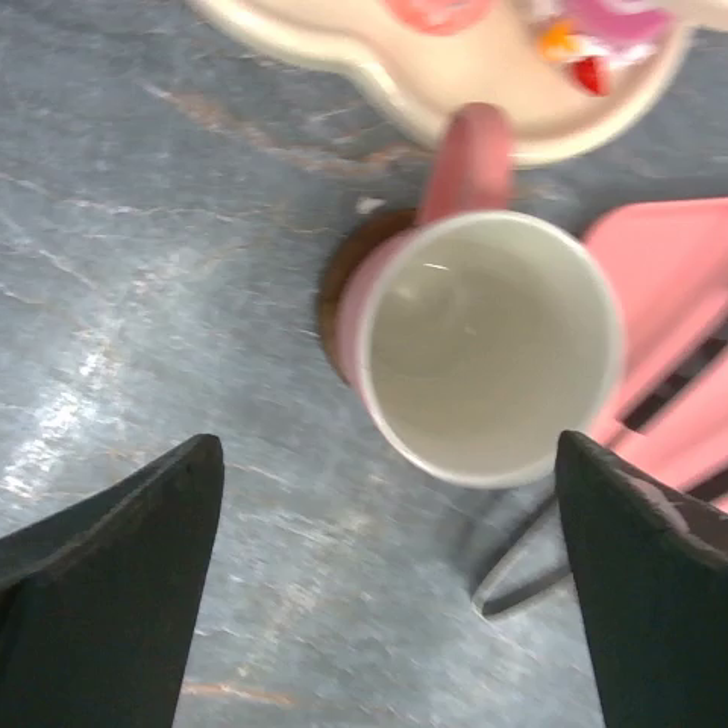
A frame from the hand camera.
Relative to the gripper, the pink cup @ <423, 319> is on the right.
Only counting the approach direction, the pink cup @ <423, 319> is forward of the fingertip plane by 5 in.
